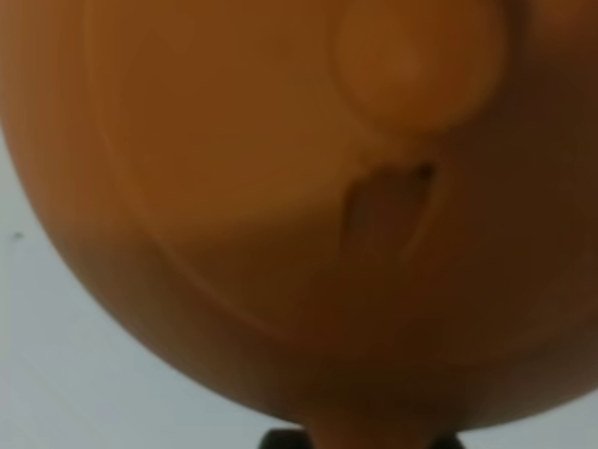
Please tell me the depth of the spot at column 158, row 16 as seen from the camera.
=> 3.7 in.
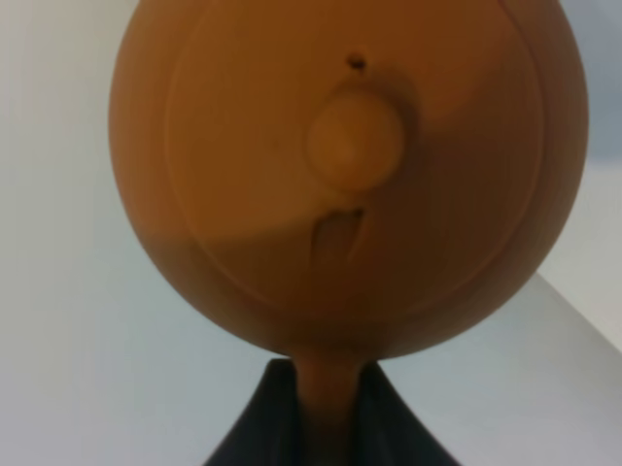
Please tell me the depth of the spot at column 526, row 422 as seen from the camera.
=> 14.0 in.
